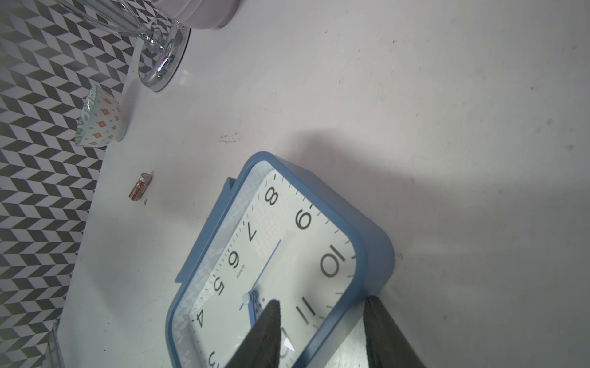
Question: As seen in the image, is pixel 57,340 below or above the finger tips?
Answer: In the image, pixel 57,340 is below the finger tips.

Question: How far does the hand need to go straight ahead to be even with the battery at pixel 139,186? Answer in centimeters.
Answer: Close to 20.4 cm.

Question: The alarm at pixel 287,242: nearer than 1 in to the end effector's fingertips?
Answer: No

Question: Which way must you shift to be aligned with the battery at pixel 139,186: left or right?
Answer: My answer: left.

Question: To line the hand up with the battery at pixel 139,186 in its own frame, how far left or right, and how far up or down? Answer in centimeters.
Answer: It's 23.6 cm to the left and 4.2 cm down in the gripper's frame.

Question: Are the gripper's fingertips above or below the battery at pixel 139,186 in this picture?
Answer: The gripper's fingertips appear below the battery at pixel 139,186 in the picture.

